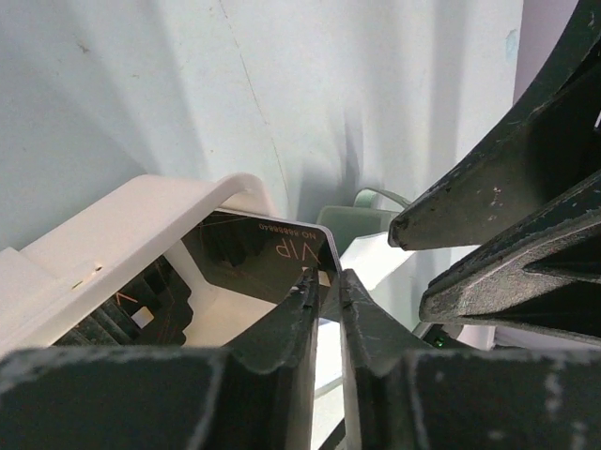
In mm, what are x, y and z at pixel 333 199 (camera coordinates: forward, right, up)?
(280, 24, 18)

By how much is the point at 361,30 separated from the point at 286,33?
0.220 ft

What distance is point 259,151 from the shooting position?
22.1 centimetres

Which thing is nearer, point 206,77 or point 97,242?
point 97,242

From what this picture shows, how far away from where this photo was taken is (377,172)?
31.4cm

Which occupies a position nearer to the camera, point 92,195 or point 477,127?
point 92,195

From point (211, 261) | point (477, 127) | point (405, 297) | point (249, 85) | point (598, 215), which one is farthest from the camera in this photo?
point (477, 127)

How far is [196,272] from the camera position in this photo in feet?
0.644

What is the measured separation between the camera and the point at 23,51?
13.7 centimetres

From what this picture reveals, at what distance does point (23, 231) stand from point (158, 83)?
0.075 meters

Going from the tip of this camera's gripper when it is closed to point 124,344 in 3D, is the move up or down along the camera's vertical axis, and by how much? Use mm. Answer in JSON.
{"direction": "down", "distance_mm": 28}

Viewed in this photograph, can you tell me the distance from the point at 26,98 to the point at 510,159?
170 mm

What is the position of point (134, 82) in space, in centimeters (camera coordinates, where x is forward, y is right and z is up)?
(16.4, -6.5, 5.6)

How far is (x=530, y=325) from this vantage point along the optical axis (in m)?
0.125

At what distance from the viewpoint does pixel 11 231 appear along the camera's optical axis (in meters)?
0.148

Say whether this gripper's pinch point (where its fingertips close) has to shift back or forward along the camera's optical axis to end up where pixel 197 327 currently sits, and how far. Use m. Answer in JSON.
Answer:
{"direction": "forward", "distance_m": 0.051}

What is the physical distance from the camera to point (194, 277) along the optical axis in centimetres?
19.7

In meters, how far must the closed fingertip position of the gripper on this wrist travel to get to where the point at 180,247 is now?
0.075

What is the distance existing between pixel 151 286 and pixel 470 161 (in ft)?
0.459

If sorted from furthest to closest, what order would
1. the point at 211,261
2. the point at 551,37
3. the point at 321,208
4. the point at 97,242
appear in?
the point at 551,37
the point at 321,208
the point at 211,261
the point at 97,242

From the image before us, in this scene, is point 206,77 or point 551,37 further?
point 551,37

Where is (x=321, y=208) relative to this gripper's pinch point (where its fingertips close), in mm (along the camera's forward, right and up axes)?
(125, 4, 30)

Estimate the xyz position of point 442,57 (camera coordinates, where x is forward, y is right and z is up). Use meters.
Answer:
(0.345, 0.125, 0.147)

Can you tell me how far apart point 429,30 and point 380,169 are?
12.0 centimetres

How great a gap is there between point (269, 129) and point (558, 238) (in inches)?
6.10

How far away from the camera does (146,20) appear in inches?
6.38

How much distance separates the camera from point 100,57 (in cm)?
15.4
